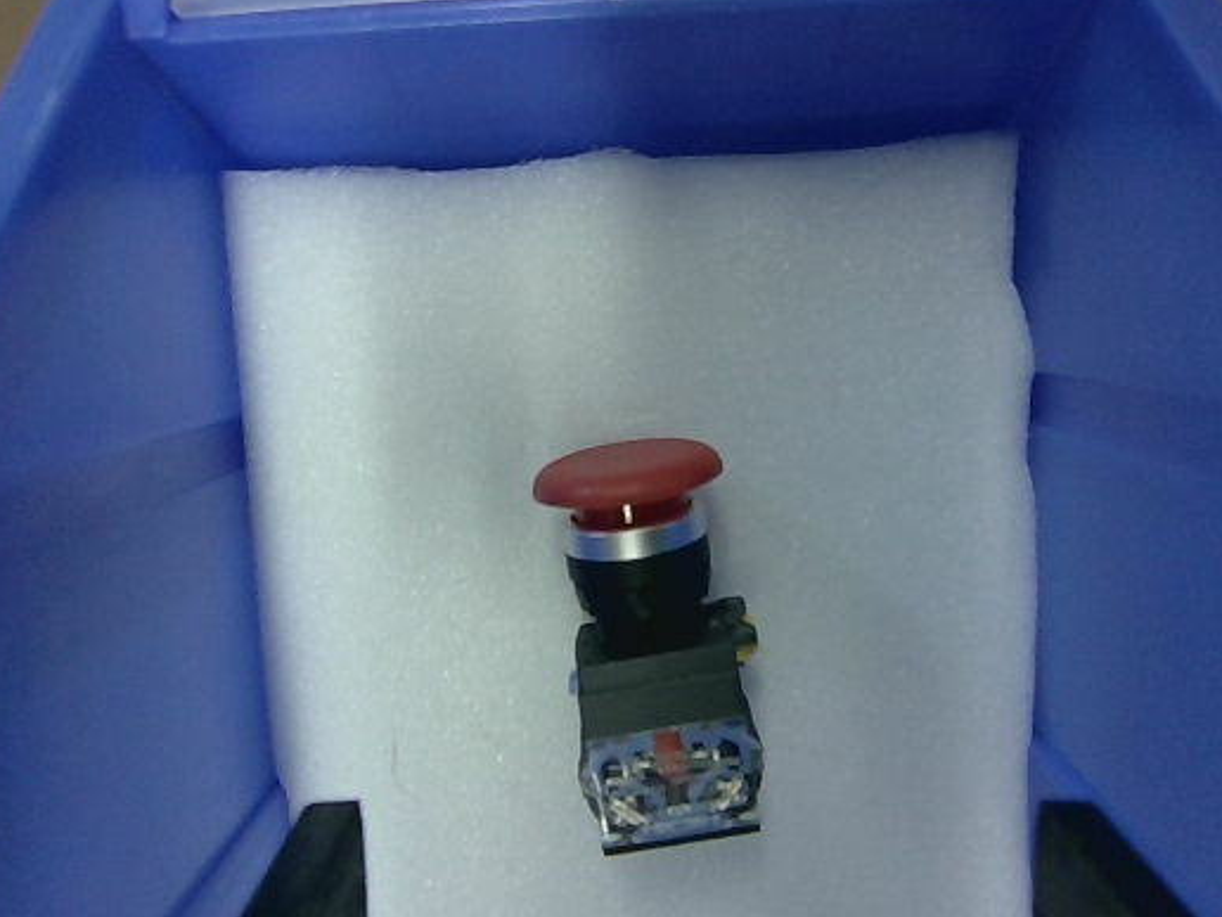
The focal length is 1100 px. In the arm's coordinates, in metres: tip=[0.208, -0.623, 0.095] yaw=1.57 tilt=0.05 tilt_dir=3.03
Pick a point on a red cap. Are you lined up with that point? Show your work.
Red cap: pixel (621, 484)
Going straight down, the gripper lands at: (688, 700)
Error right in the picture ~ -0.012 m
Error up in the picture ~ 0.044 m
Picture right, in the arm's axes = (cos(yaw), sin(yaw)) = (cos(1.57), sin(1.57)) = (0.001, 1.000)
Picture up, in the arm's axes = (-sin(yaw), cos(yaw)) = (-1.000, 0.001)
Move = error right * picture right + error up * picture up = -0.012 * (0.001, 1.000) + 0.044 * (-1.000, 0.001) = (-0.044, -0.012) m
New position = tip + move = (0.208, -0.623) + (-0.044, -0.012) = (0.164, -0.635) m
Length of the move = sqrt((-0.044)**2 + (-0.012)**2) = 0.046 m
Lined up (within 0.02 m)? 0.046 >= 0.02, so no
